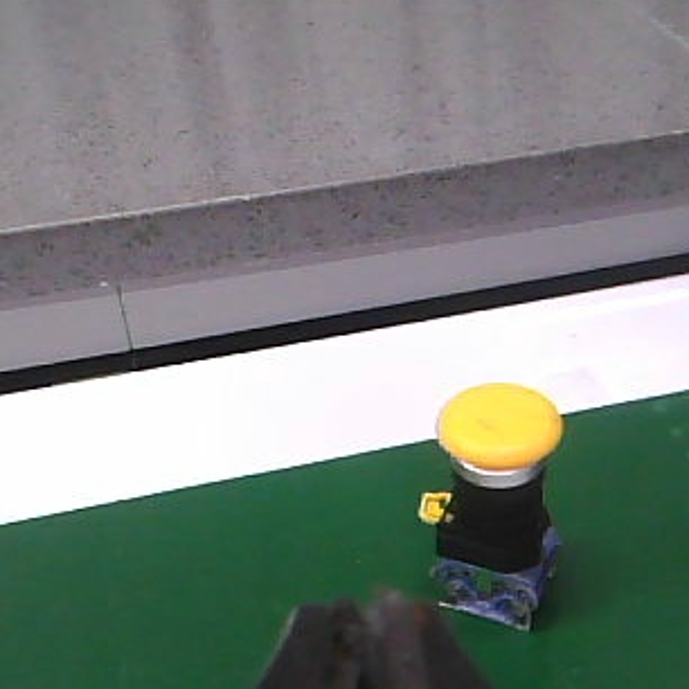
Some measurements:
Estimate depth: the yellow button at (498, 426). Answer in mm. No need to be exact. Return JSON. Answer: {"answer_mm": 321}
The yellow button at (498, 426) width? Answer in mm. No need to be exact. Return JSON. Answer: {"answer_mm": 36}
